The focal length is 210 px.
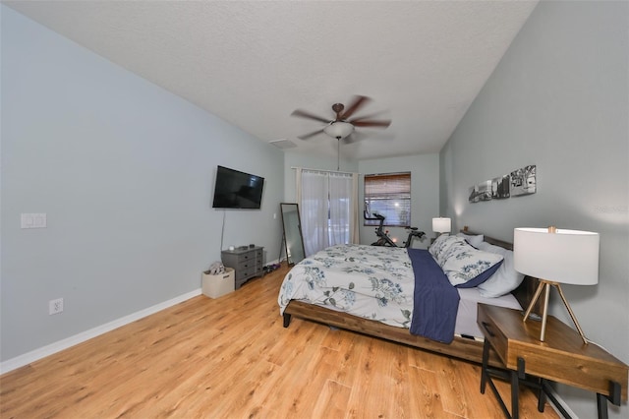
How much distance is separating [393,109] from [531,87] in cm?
149

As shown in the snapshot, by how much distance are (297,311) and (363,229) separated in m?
3.83

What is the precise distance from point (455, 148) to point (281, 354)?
396 cm

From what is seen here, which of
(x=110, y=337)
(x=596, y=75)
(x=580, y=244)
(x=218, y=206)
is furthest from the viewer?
(x=218, y=206)

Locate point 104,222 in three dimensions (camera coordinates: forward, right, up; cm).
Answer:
(210, -210, -13)

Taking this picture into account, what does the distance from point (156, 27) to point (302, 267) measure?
8.05 feet

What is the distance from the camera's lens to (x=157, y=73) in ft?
7.43

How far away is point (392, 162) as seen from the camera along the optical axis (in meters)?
5.35

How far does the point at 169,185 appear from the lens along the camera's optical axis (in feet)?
8.70

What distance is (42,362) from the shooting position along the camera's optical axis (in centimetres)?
168

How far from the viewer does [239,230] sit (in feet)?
12.2

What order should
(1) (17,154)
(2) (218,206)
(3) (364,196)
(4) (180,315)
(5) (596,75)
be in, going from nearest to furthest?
(5) (596,75)
(1) (17,154)
(4) (180,315)
(2) (218,206)
(3) (364,196)

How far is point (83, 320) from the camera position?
1958 millimetres

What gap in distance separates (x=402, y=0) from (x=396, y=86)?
101cm

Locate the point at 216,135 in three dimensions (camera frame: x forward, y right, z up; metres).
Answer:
(3.25, -1.52, 1.15)

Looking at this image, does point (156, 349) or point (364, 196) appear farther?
point (364, 196)

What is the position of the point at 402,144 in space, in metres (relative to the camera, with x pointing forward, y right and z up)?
(4.28, 1.80, 1.34)

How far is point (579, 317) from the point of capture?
1.18m

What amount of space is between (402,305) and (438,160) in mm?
4349

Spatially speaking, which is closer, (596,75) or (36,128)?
(596,75)

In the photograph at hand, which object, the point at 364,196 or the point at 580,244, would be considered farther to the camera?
the point at 364,196

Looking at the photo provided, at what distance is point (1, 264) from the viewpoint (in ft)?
5.11

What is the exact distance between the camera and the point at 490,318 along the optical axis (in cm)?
128
